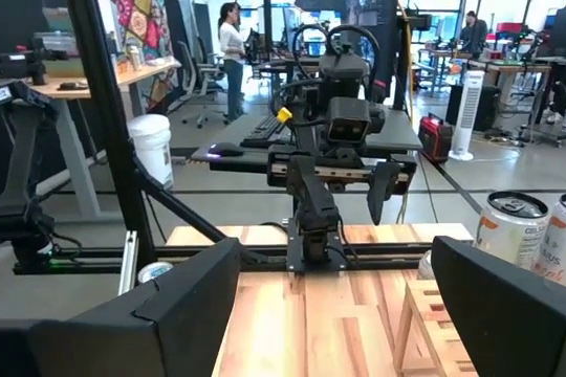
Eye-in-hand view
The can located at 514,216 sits 11.3 inches from the gripper's fingertips.
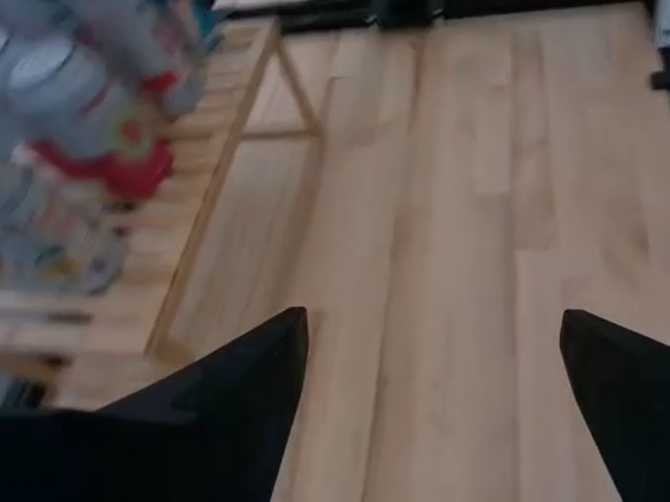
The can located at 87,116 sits 13.5 inches from the gripper's fingertips.
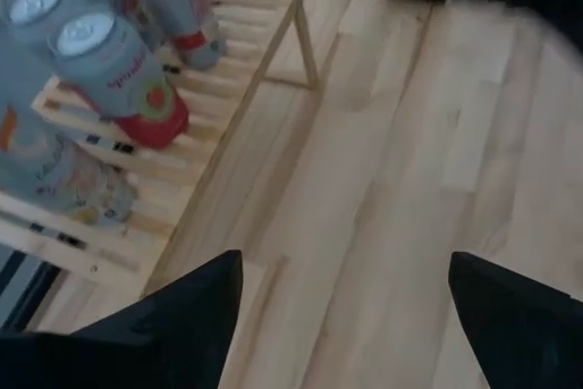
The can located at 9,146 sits 9.7 inches from the gripper's fingertips.
